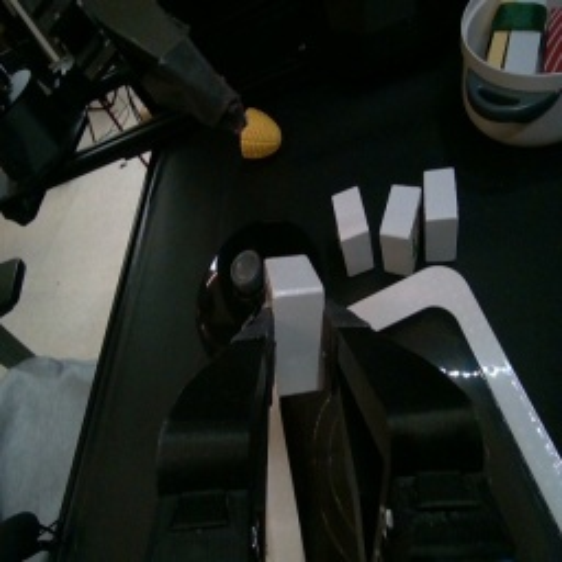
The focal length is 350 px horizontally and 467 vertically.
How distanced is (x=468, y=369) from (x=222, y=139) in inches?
13.23

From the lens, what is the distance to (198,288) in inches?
12.75

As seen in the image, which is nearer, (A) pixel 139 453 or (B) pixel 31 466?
(A) pixel 139 453

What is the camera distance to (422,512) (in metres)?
0.07

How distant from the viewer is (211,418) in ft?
0.25

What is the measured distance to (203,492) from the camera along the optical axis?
0.237 feet

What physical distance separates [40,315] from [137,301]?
200.2cm

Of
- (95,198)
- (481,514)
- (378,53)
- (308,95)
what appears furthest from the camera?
(95,198)

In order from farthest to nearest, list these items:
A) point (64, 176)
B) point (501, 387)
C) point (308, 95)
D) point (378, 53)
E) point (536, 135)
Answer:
1. point (64, 176)
2. point (308, 95)
3. point (378, 53)
4. point (536, 135)
5. point (501, 387)

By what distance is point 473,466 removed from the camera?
0.237 feet

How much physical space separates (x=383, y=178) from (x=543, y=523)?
0.21m

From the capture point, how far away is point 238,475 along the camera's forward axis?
0.235ft

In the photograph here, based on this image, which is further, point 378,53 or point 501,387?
point 378,53

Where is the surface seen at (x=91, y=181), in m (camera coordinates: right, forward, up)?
(-1.340, 2.425, 0.572)

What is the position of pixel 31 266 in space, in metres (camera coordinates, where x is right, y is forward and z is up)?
(-1.600, 2.202, 0.108)

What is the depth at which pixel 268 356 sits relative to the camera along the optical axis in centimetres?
11.0

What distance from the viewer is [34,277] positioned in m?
2.14

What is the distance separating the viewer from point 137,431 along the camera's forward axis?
27.9 cm

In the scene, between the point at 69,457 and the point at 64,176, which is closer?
the point at 69,457

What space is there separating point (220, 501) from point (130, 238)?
37.6 centimetres

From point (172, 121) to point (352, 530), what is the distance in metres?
0.42

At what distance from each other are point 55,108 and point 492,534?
67.2cm

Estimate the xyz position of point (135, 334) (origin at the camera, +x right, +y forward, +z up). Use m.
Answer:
(-0.139, 0.328, -0.033)
